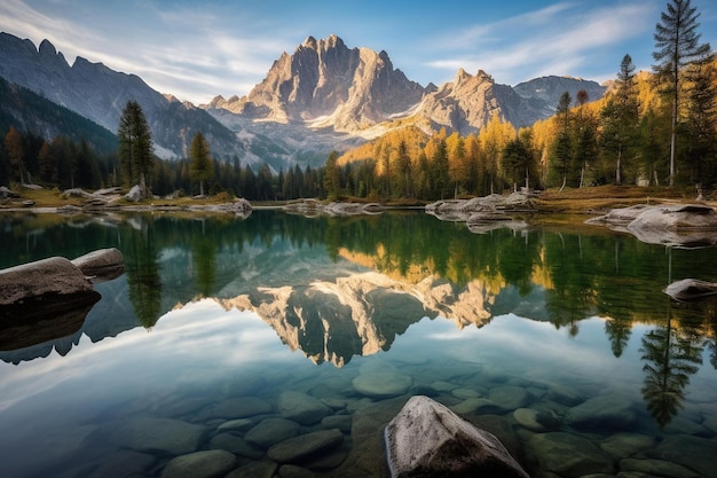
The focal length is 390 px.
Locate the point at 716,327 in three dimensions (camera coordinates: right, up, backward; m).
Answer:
(10.59, -2.61, -11.53)

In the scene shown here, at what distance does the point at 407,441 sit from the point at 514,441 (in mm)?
1969

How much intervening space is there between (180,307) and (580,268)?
2015 centimetres

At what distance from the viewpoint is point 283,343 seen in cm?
1184

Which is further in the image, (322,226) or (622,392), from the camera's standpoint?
(322,226)

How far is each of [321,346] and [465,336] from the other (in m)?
4.49

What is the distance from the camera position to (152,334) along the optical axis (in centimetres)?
1258

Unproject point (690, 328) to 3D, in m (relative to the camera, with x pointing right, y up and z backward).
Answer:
(9.80, -2.64, -11.52)

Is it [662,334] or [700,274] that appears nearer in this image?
[662,334]

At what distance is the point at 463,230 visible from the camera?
4481 centimetres

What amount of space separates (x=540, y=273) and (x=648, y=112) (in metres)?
73.9

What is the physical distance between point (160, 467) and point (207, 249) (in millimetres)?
28363

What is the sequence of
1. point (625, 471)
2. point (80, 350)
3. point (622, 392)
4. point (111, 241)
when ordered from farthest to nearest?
1. point (111, 241)
2. point (80, 350)
3. point (622, 392)
4. point (625, 471)

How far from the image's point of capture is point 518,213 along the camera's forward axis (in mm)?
71750

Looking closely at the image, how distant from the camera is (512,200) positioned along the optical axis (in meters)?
75.9

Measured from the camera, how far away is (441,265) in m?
24.1

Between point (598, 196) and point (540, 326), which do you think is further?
point (598, 196)

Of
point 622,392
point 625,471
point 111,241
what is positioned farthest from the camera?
point 111,241

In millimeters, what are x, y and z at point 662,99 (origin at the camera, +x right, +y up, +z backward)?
(42943, 19733, -55062)

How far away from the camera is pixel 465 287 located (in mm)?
18438

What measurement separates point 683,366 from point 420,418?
7436mm

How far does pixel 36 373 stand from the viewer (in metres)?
9.50

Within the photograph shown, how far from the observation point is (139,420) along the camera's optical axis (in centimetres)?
739
